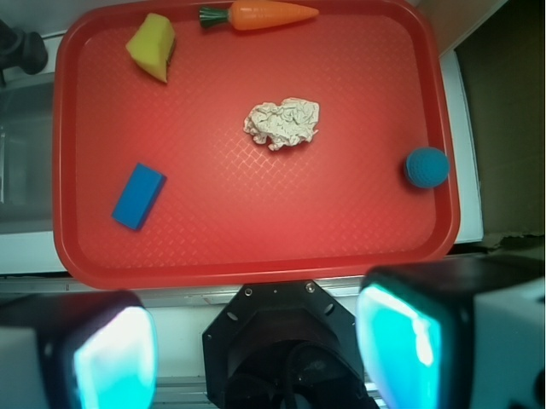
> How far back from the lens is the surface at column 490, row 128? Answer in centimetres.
The surface at column 490, row 128 sits about 26.6 centimetres away.
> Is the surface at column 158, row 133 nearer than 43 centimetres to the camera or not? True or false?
True.
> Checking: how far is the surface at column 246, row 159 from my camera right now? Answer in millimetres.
Looks like 283 millimetres.
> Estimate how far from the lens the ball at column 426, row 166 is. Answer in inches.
It's roughly 10.0 inches from the lens.
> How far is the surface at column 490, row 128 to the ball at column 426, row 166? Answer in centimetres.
Looks like 9.1 centimetres.
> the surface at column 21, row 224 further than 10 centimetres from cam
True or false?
True.
